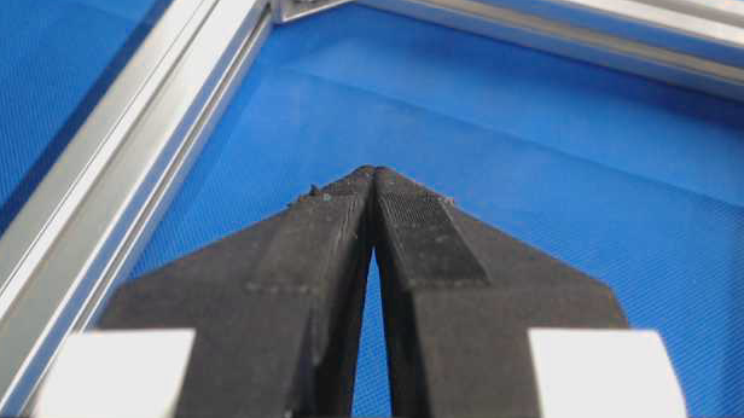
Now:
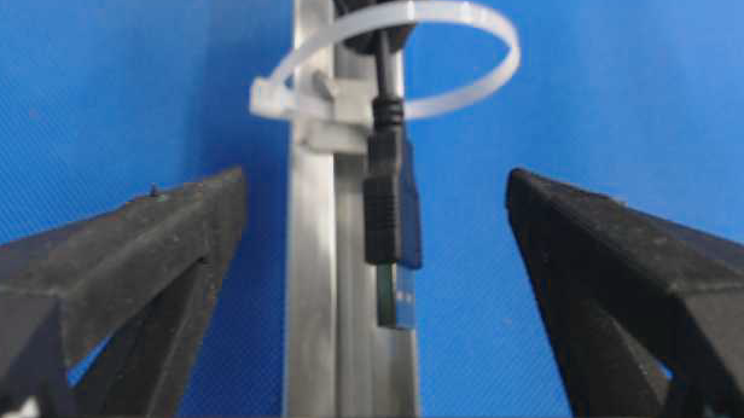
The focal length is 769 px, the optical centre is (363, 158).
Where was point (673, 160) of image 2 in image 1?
out of view
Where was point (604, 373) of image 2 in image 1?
on the gripper
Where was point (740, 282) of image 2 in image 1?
on the gripper
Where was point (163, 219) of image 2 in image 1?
on the gripper
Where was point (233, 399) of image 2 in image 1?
out of view
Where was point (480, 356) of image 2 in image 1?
out of view
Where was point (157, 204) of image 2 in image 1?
on the gripper
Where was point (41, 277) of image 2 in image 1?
on the gripper
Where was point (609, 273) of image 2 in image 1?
on the gripper
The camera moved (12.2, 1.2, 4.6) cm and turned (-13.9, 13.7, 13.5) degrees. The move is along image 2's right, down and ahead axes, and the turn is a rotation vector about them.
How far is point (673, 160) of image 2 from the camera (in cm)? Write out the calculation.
Match in image 1: out of view, so can't triangulate
Depth ≈ 23.1 cm
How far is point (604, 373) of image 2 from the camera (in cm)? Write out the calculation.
Match in image 1: it moves with the camera, so can't triangulate
Depth ≈ 11.5 cm
